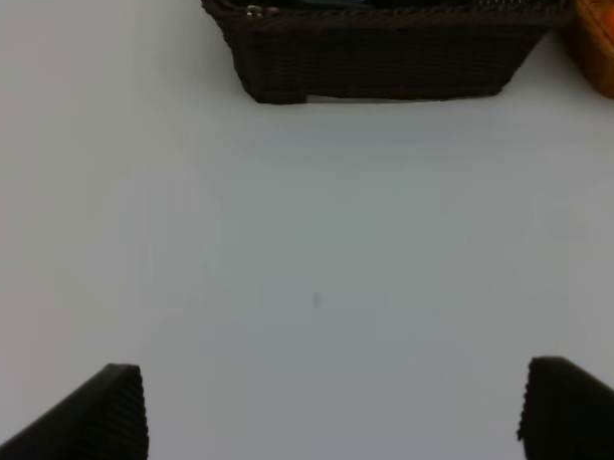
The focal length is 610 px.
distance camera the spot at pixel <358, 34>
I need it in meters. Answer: roughly 0.443 meters
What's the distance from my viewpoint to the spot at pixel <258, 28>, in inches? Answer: roughly 16.8 inches
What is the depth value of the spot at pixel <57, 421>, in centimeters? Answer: roughly 9.6 centimeters
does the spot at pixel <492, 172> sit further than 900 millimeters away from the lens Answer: no
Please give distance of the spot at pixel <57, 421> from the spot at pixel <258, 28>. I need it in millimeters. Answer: roughly 373 millimeters
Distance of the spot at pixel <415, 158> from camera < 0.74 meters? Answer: yes
